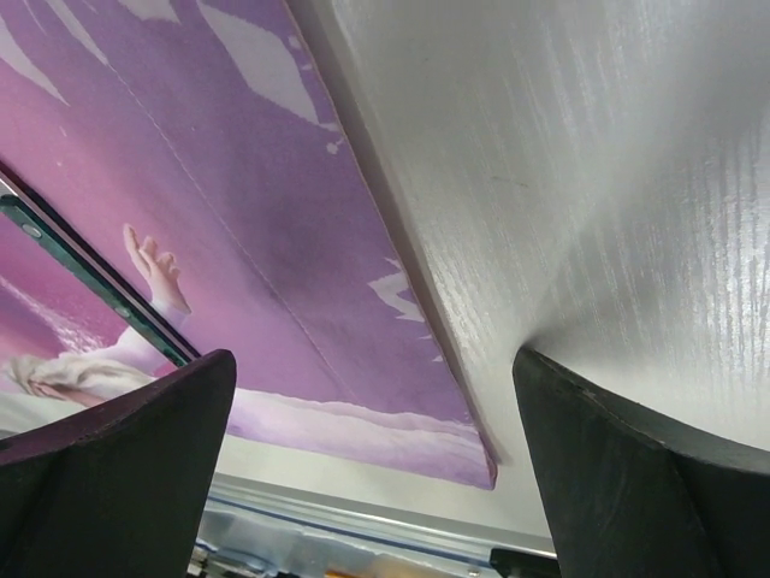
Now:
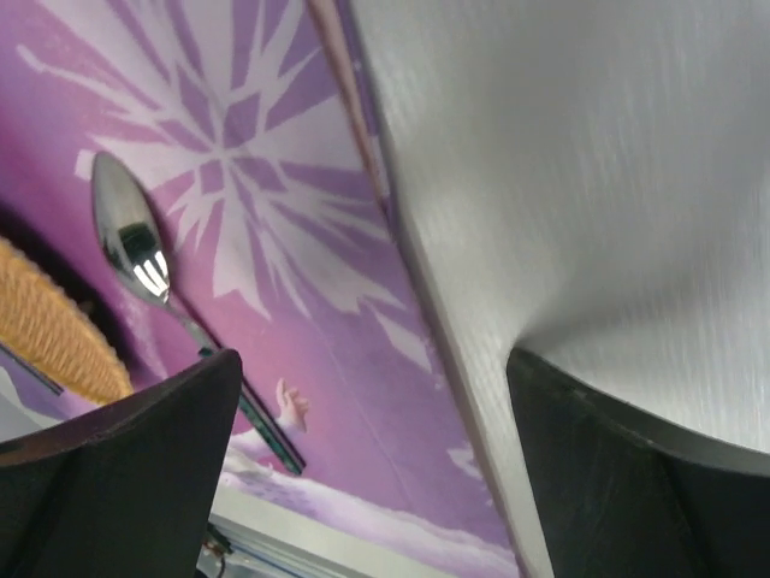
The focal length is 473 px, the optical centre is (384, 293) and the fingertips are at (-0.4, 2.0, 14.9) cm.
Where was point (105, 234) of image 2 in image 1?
out of view
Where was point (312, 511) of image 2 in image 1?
[234, 427]
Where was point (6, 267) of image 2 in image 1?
out of view
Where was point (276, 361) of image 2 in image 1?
[109, 195]
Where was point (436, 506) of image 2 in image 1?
[371, 383]
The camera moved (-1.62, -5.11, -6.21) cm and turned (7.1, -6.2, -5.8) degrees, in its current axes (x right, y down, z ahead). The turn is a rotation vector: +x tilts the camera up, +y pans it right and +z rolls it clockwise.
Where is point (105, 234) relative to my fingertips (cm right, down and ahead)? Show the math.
In image 1: out of view, so can't triangulate
Estimated depth ≈ 19.4 cm
Right of the camera ≈ -11.6 cm
Down from the camera ≈ -2.4 cm
From the fingertips = (right, down, depth) − fingertips = (-11.6, -2.4, 19.4) − (-0.4, 2.0, 14.9) = (-11.2, -4.4, 4.5) cm
Would closing now pinch that exact spot? no
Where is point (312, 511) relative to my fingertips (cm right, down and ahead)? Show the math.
In image 1: (234, 427)
Lens distortion: small
With the camera's turn undone = (234, 427) rotated by (-7.1, 6.2, 5.8) degrees = (268, 474)
Shift in x = 268 − 312 = -44 px
Pixels from centre = 268 − 384 = -116 px
Depth = (focal length × move right − pixels from centre × move ahead) ÷ shift = (473 × (-1.62) − (-116) × (-6.21)) ÷ (-44) = (-766.26 − 720.36) ÷ (-44) = -1486.62 ÷ (-44) = 33.8 cm
Right of the camera ≈ -5.3 cm
Down from the camera ≈ 15.8 cm
From the fingertips = (right, down, depth) − fingertips = (-5.3, 15.8, 33.8) − (-0.4, 2.0, 14.9) = (-4.9, 13.8, 18.9) cm
Would closing now pinch that exact spot? no
